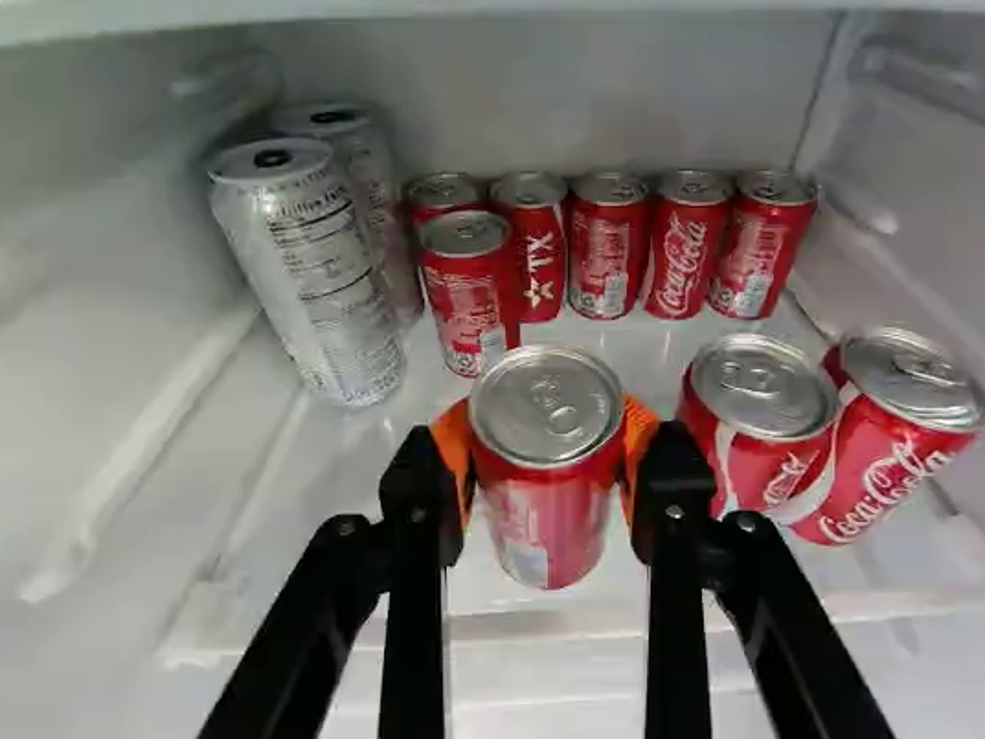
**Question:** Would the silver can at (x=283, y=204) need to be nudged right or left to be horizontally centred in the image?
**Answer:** right

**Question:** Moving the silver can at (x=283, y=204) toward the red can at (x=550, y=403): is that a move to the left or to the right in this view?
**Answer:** right

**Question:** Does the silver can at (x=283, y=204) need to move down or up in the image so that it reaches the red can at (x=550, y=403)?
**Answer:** down

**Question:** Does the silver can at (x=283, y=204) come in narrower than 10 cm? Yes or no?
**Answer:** yes

